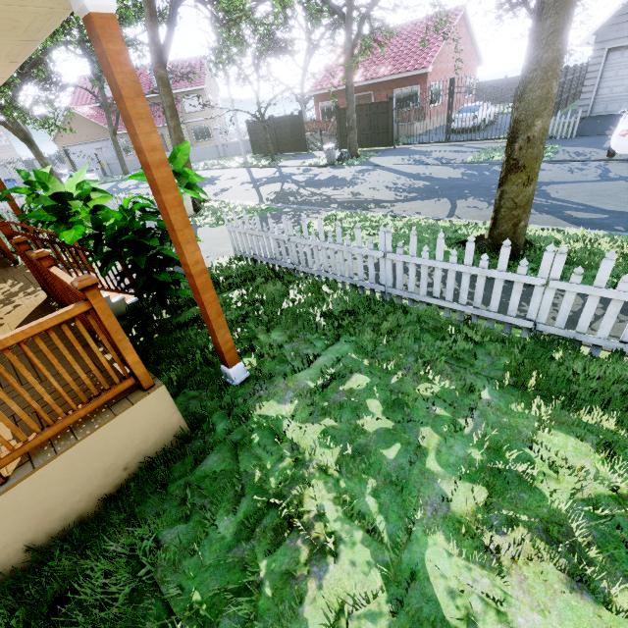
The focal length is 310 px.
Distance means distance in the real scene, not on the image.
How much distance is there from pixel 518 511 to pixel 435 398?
113 centimetres

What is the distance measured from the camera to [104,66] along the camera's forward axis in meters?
2.21

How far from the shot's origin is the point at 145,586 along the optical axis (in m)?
2.25

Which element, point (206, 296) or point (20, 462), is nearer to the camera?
point (20, 462)

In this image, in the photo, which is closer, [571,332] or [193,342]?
[571,332]

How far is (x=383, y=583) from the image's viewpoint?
1.97 metres

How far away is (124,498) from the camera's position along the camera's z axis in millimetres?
2525

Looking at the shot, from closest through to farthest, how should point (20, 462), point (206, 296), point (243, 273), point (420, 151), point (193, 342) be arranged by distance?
point (20, 462)
point (206, 296)
point (193, 342)
point (243, 273)
point (420, 151)

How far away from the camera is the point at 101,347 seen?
3.47 m

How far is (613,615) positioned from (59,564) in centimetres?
368

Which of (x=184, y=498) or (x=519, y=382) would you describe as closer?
(x=184, y=498)

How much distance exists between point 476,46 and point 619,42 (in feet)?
51.3

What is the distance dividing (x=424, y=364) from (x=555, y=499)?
1.70 m

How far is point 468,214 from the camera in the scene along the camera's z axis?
8.23 meters

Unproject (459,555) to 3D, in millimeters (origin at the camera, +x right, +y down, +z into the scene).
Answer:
(987, 1638, 2127)

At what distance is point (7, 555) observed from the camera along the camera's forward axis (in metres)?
2.27

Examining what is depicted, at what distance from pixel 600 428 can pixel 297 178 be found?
620 inches

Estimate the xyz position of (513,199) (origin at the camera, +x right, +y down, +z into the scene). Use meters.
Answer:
(3.41, -1.95, 5.36)

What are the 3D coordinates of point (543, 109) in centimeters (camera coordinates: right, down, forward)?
(335, -299, 459)

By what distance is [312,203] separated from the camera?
11.4 m

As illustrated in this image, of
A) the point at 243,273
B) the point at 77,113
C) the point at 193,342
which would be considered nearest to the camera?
the point at 193,342

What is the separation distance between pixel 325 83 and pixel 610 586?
101 feet

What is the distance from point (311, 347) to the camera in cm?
422
